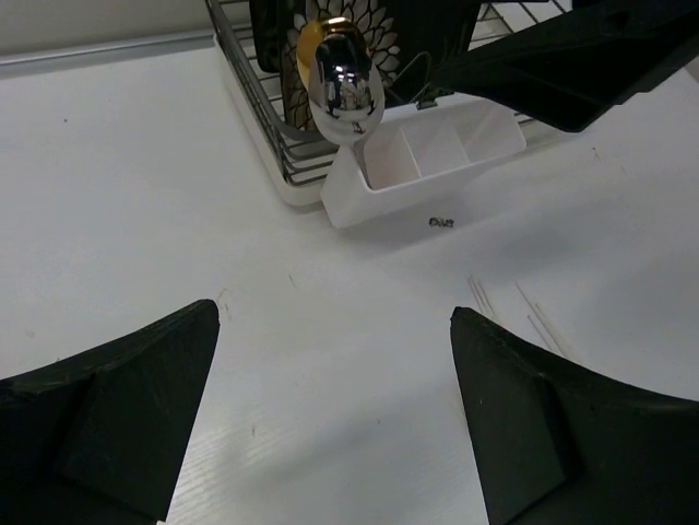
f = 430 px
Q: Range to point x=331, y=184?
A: 36.0cm
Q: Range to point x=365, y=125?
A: 24.3cm
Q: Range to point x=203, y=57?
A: 49.8cm
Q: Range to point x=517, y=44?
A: 18.2cm
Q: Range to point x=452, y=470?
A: 35.7cm
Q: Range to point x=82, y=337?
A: 34.7cm
